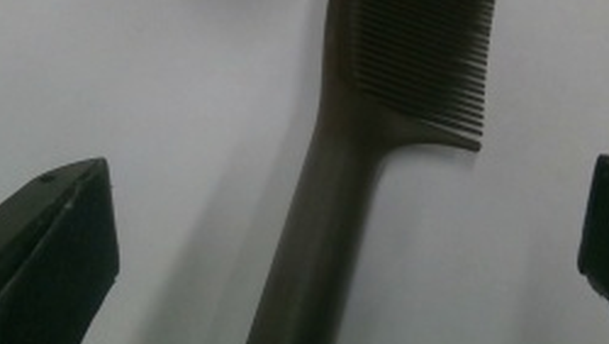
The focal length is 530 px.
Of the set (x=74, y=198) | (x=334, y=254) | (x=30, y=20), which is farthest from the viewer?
(x=30, y=20)

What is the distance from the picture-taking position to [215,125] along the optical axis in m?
0.151

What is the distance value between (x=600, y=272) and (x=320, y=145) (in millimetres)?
71

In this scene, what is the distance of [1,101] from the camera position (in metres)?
0.147

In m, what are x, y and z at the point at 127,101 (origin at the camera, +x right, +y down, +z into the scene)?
(-0.051, -0.020, 0.151)

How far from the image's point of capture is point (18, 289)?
6.4cm

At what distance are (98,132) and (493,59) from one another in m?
0.121

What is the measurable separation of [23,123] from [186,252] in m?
0.060

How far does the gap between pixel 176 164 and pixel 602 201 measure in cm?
10.3

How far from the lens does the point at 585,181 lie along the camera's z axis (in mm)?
154

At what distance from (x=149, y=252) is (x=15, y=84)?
0.210 feet

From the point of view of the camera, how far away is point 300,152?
0.150 metres

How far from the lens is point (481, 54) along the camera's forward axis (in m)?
0.160

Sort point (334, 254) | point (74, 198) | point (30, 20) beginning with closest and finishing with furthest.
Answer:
point (74, 198)
point (334, 254)
point (30, 20)

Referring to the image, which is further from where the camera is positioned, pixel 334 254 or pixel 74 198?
pixel 334 254

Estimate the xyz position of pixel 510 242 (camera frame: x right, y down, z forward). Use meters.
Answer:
(0.056, 0.019, 0.147)

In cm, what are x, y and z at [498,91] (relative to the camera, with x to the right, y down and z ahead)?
(5.9, -2.5, 16.1)

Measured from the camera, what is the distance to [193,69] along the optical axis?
0.155 m

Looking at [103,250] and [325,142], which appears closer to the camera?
[103,250]

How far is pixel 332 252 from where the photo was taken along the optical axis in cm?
13.3

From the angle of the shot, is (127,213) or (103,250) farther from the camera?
(127,213)

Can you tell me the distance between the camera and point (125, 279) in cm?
13.5

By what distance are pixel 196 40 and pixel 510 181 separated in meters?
0.101
